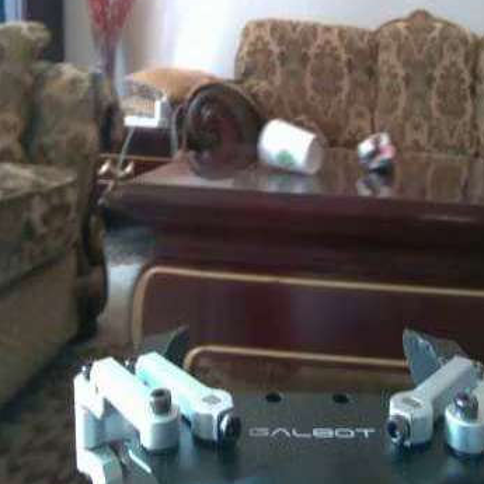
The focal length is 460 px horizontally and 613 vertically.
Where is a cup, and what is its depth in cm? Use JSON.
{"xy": [291, 149], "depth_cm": 83.1}
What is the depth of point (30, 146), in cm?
135.0
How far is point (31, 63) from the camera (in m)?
1.38
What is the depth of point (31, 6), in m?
2.50
